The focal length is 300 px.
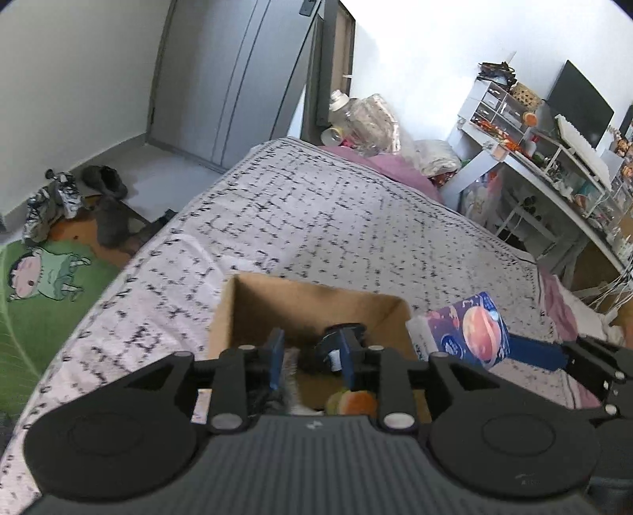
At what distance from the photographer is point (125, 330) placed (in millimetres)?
227

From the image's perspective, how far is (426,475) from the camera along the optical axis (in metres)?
0.042

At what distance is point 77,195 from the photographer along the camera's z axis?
0.801m

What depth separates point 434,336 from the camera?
15.6 centimetres

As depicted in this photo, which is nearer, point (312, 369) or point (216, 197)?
point (312, 369)

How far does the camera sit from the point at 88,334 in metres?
0.207

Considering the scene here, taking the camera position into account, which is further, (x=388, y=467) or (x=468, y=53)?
(x=468, y=53)

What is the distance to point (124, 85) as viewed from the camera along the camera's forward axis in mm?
957

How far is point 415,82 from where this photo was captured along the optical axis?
92.6 cm

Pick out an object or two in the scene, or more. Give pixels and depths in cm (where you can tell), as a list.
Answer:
- bed cover (336, 214): 50.1 cm
- burger-shaped soft toy (352, 402): 23.0 cm
- brown cardboard box (309, 301): 24.6 cm
- cluttered desk (554, 186)
- green cartoon rug (40, 277)

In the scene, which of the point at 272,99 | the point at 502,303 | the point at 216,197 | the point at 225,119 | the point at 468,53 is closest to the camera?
the point at 216,197

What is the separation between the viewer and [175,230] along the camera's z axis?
34.2 cm

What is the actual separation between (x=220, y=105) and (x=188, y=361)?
4.505ft

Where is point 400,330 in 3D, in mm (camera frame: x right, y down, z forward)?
(77, 59, 250)

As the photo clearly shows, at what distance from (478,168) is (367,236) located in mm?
489

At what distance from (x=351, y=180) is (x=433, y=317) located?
47.7 cm

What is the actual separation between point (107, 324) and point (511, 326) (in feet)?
1.913

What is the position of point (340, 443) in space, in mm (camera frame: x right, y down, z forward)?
(6, 37, 53)
